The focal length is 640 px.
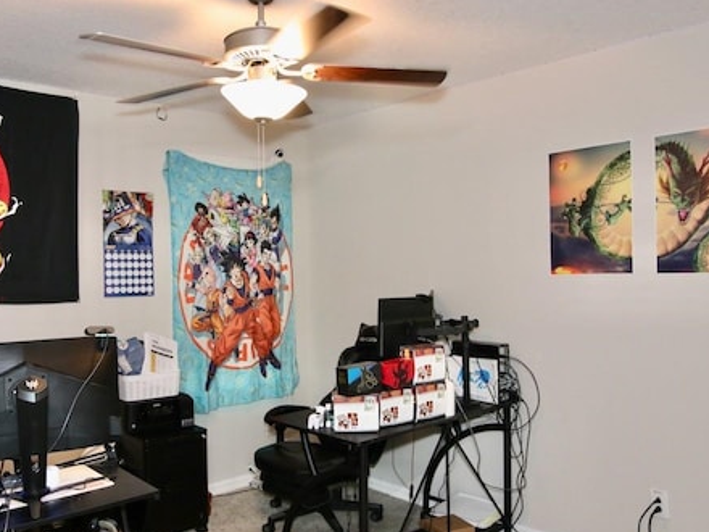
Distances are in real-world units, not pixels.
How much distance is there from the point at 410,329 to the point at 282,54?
1711mm

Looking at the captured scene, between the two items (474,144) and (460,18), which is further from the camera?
(474,144)

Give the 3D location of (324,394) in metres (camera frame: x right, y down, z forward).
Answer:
(-0.22, 0.93, 4.63)

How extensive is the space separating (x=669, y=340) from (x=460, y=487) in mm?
1472

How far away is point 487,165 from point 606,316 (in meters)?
1.04

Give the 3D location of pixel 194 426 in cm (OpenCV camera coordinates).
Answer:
(-93, 93, 363)

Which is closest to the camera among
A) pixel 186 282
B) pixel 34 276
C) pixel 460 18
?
pixel 460 18

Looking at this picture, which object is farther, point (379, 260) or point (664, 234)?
point (379, 260)

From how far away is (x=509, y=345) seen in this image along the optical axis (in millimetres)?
3584

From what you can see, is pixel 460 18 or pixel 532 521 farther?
pixel 532 521

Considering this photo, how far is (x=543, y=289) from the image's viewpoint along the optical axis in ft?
11.3

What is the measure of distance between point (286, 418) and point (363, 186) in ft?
5.86

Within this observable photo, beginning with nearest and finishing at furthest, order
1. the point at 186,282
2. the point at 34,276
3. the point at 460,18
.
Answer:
the point at 460,18 < the point at 34,276 < the point at 186,282

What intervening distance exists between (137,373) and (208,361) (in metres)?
0.68

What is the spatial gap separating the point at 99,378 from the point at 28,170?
5.75ft

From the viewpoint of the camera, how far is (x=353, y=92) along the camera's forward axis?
387 cm

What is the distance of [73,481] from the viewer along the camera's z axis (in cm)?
223

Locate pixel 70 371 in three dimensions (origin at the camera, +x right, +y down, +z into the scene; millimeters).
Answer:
(-1001, 371, 2174)

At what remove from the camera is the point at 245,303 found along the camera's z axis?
14.3 ft

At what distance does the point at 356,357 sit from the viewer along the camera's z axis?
365cm

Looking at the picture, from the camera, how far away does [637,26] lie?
295cm

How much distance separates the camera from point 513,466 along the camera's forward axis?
3.54 m

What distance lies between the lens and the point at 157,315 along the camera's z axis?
3.95m
